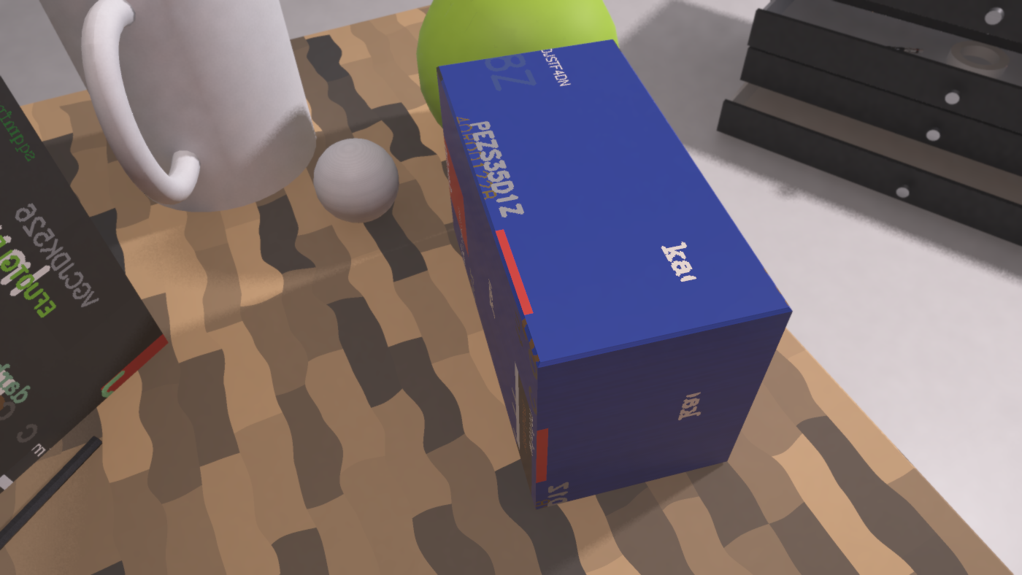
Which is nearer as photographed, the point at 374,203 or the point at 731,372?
the point at 731,372

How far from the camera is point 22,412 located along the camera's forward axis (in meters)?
0.213

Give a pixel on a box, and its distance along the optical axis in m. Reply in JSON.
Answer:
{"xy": [601, 272], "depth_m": 0.173}

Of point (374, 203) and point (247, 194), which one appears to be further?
point (247, 194)

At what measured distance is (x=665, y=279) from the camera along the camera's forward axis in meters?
0.171

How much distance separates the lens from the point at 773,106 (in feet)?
5.850

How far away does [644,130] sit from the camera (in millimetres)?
208

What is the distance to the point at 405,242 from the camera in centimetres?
28.4

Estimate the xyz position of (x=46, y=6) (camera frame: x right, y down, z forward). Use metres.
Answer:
(-0.155, -0.094, 0.242)

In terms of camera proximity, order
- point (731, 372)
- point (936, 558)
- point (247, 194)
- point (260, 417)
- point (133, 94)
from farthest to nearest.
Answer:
point (247, 194) > point (133, 94) > point (260, 417) > point (936, 558) > point (731, 372)

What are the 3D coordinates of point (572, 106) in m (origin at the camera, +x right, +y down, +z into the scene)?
(0.018, -0.054, 0.217)

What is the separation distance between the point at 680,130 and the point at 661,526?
1641mm

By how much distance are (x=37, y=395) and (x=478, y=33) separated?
18.4cm

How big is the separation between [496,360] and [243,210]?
5.36 inches

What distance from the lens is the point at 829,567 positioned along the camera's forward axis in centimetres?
19.9

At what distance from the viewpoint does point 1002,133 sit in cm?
142.6

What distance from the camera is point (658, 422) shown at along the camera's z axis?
189 mm

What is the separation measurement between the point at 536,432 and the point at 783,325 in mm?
64
